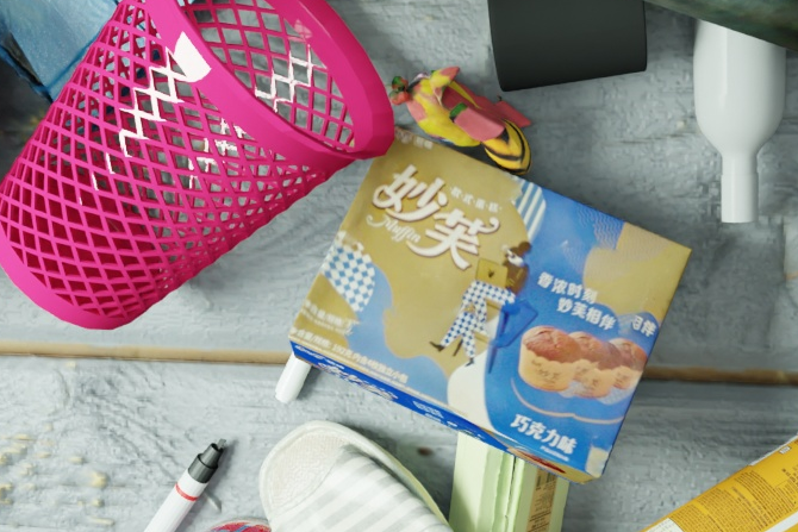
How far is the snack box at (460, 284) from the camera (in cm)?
68.8
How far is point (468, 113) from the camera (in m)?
0.668
